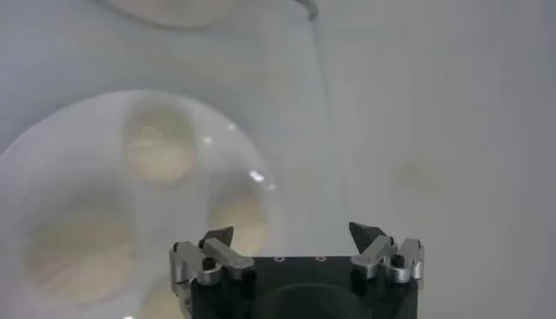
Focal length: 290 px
Measure the straight-line distance from point [476, 37] to point [495, 77].
(A) 0.11 m
(B) 0.07 m
(C) 0.20 m
(D) 0.04 m
Answer: (B) 0.07 m
Quick sanity check: point [495, 77] more than 0.25 m out from the camera?
(A) Yes
(B) No
Answer: (A) Yes
So how far away from us is point [189, 87] in this picture?
(A) 0.39 m
(B) 0.70 m
(C) 0.22 m
Answer: (A) 0.39 m
